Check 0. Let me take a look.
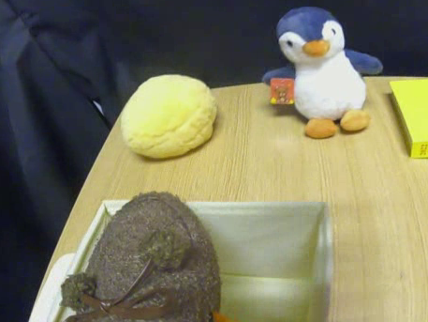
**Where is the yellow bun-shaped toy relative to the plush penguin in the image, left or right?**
left

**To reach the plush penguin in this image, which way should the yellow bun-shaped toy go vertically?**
up

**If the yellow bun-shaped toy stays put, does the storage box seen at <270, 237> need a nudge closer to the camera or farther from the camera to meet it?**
farther

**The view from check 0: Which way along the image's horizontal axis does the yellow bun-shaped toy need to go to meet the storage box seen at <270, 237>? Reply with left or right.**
right

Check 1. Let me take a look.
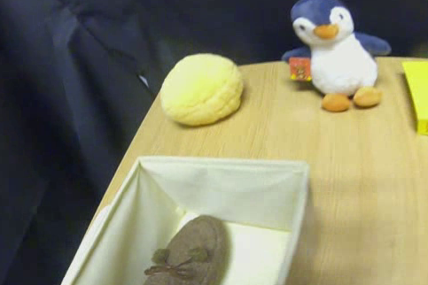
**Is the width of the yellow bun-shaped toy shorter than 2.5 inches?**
no

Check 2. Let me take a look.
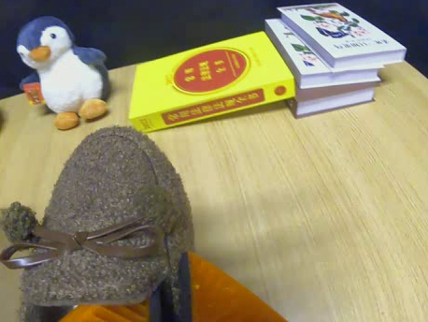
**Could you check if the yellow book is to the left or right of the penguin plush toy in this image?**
right

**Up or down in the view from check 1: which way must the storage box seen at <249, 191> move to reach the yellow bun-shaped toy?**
up

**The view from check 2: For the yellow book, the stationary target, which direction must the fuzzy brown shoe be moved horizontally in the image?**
right

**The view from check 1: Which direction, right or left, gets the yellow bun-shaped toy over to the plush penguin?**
right

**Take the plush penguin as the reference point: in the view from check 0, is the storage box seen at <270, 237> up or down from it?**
down

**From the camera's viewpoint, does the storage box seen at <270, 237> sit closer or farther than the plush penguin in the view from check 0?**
closer

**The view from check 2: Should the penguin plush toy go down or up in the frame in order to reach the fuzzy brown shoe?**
down

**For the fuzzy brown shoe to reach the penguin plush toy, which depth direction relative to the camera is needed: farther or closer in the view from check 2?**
farther

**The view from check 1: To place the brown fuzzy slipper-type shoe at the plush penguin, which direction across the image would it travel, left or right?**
right

